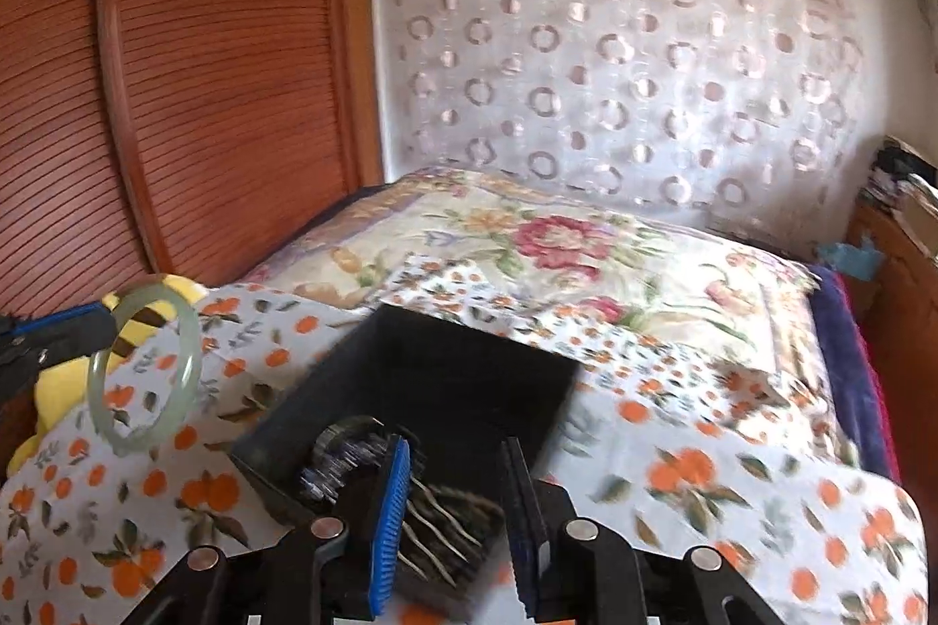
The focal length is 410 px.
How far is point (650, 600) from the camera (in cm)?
6.3
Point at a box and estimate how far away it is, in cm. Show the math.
Location: (461, 387)
Edge pixels: (336, 346), (477, 494)
Size in the image = √((477 - 336)² + (494 - 346)²) = 204 px
Physical size ≈ 11.0 cm
Distance = focal length · physical size / size in the image = 410 · 11.0 / 204 = 22.1 cm
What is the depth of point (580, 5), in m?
1.27
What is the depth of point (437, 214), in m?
1.11
